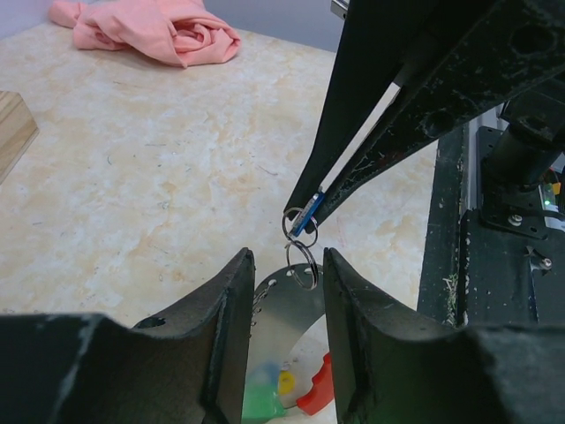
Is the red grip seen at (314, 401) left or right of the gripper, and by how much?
Right by 0.018 meters

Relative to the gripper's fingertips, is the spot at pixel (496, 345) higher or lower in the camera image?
Lower

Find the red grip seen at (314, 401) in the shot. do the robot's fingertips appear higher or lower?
Higher

